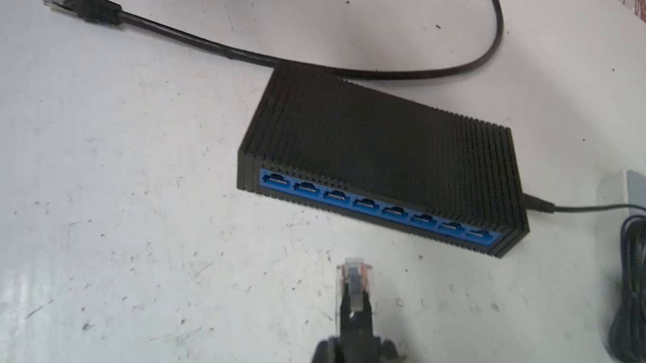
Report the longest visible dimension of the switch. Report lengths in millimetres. Estimated 138 millimetres.
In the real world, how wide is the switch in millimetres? Close to 68 millimetres.
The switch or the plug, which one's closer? The nearer one is the plug.
